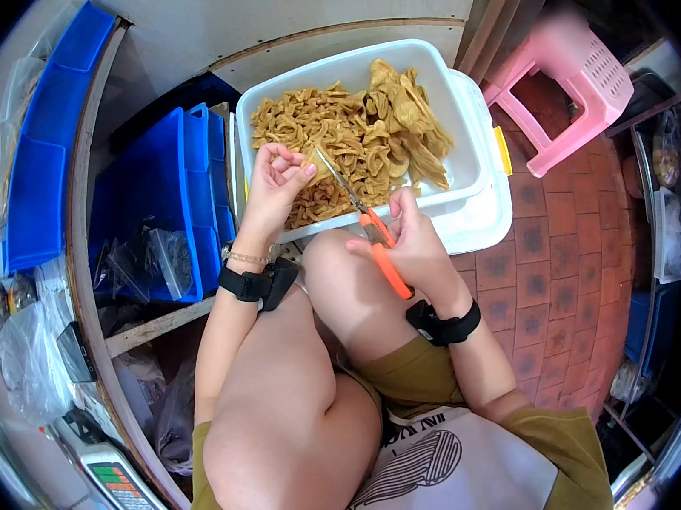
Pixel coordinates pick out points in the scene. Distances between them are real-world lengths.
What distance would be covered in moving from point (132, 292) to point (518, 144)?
1.208 m

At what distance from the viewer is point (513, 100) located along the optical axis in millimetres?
540

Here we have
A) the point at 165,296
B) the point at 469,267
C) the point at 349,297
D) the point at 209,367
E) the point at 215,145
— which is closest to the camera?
the point at 209,367

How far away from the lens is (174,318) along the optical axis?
14.63 inches

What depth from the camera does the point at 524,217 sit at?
0.717 m

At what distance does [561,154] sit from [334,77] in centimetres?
66.0

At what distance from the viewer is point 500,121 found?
2.256 ft

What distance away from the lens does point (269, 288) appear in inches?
12.64

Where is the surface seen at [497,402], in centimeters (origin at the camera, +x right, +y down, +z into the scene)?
(21.2, 19.6, 26.0)

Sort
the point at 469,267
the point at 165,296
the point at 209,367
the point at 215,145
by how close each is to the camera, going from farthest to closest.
1. the point at 469,267
2. the point at 215,145
3. the point at 165,296
4. the point at 209,367

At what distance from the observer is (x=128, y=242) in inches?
18.21

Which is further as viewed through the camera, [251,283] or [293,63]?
[293,63]

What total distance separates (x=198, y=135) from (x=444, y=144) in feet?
1.689

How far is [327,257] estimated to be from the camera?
1.193 ft

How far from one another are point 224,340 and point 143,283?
37.4 cm

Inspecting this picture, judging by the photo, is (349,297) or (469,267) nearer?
(349,297)

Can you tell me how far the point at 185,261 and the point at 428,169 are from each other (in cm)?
46.9

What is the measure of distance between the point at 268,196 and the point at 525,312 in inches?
35.71

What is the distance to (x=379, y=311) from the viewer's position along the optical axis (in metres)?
0.342

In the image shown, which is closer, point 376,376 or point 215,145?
point 376,376

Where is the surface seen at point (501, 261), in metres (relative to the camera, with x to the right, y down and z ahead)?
(0.531, 0.019, 0.743)

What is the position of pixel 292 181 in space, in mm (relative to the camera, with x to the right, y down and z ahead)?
(-56, -85, 292)

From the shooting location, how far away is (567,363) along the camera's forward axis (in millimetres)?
702
